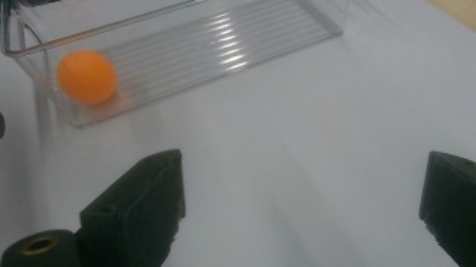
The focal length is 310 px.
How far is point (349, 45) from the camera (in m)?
0.293
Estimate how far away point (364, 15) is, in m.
0.320
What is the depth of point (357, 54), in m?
0.286
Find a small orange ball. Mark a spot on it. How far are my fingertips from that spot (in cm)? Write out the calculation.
Where the fingertips would meet: at (298, 164), depth ~ 11.2 cm
Small orange ball: at (87, 77), depth ~ 22.5 cm
Forward = object depth - fingertip depth = 22.5 - 11.2 = 11.3 cm
Right of the fingertips ~ -14.3 cm
Down from the fingertips ~ -5.6 cm
Distance = sqrt(forward**2 + right**2 + down**2) = sqrt(11.3**2 + (-14.3)**2 + (-5.6)**2) = 19.1 cm
